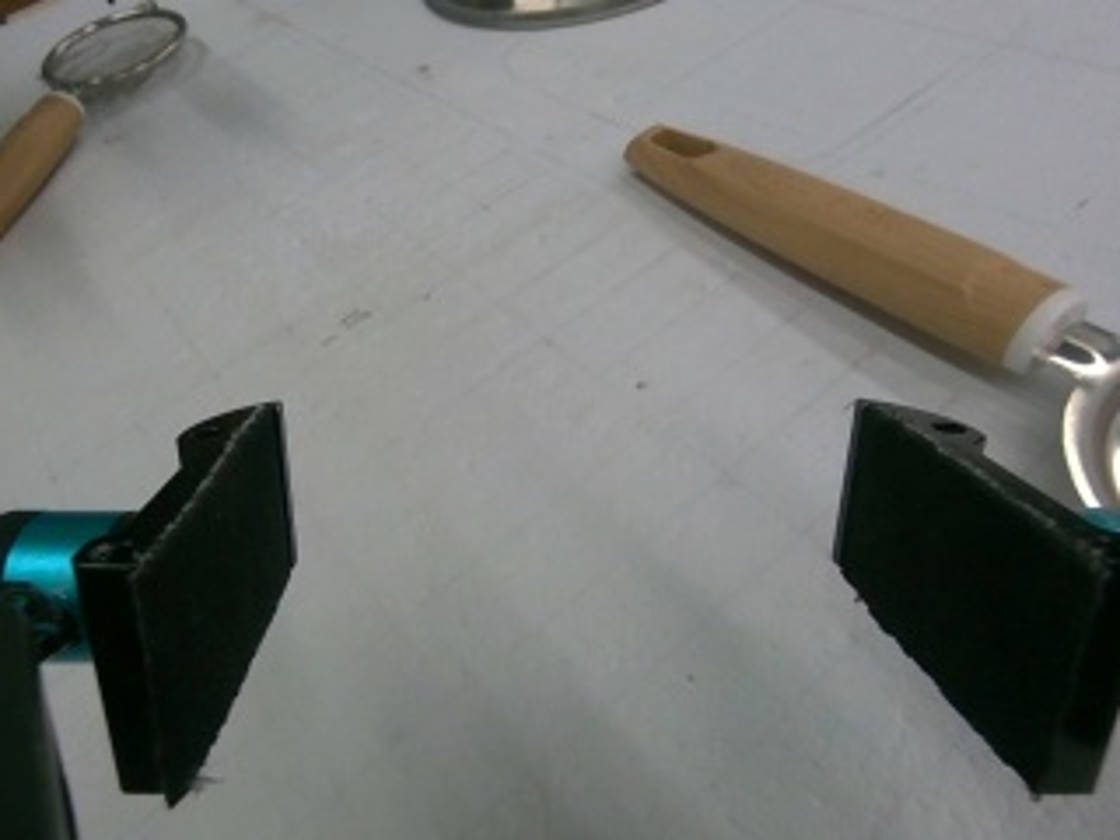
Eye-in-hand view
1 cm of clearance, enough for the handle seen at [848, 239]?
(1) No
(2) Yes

(1) No

